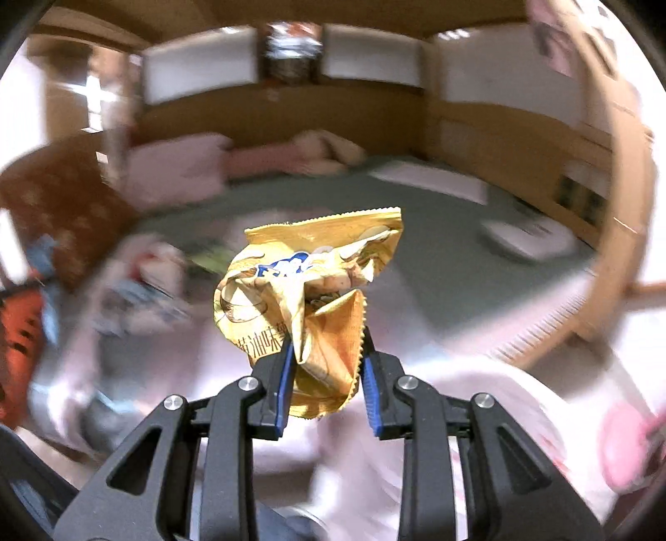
[request] Next, the distance between the yellow chip bag at (308, 300) and point (366, 477). (in centimeters)
[reply] ~25.6 cm.
[request] Next, the distance between point (406, 148) and point (289, 212). (in centimeters)
[reply] ~120.7 cm.
[request] Next, the distance between point (236, 451) and point (192, 239). (in centimeters)
[reply] ~70.4 cm.
[request] Next, the distance between point (425, 403) and point (513, 365). (in centimeters)
[reply] ~42.7 cm.
[request] How far away from the viewer does the yellow chip bag at (308, 300) sit (centimeters)?
[reply] ~11.8 cm.
[request] Of point (425, 403) and point (289, 212), which has the smaller depth?
[reply] Point (425, 403).
[request] Find the depth of point (513, 365). (in centimeters)
[reply] ~34.8 cm.
[request] How much distance separates the camera from point (236, 451) (centimeters)?
[reply] ~4.9 cm.
